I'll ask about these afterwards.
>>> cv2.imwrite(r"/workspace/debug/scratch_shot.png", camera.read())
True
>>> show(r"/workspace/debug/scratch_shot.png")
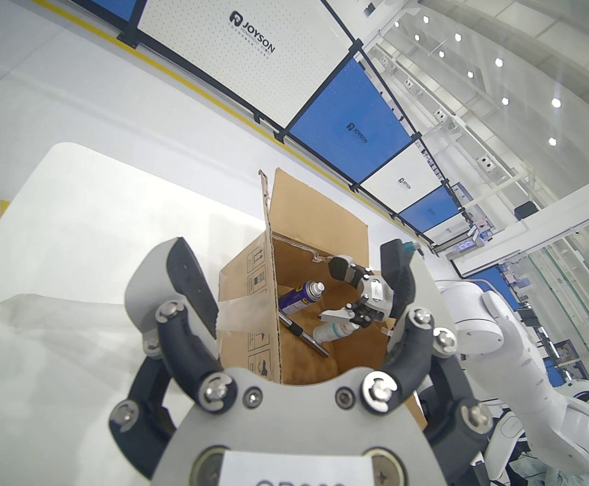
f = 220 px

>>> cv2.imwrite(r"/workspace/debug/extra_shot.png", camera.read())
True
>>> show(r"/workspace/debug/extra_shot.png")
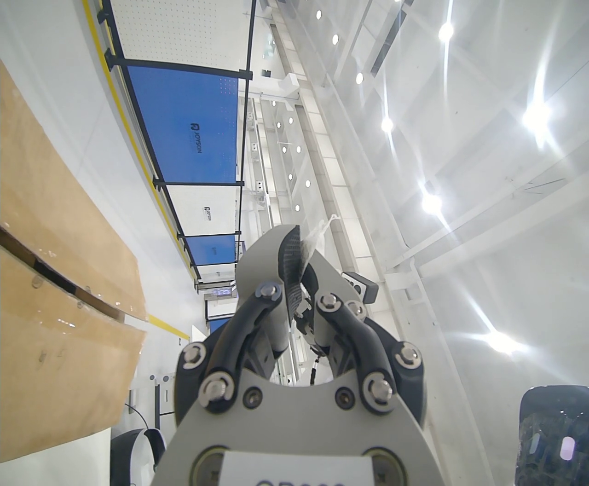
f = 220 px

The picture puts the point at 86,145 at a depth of 1387 millimeters.
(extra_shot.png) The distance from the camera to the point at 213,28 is 1585 millimeters.
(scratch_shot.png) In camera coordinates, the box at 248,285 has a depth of 341 millimeters.
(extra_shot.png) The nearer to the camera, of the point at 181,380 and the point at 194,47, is the point at 181,380.
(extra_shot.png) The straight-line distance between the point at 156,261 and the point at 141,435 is 1925 millimeters.
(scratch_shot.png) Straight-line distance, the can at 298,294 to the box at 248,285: 130 millimeters.
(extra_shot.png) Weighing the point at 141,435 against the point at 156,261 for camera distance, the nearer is the point at 141,435.
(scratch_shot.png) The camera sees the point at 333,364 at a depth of 508 millimeters.
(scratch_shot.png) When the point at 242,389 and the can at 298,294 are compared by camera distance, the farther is the can at 298,294.
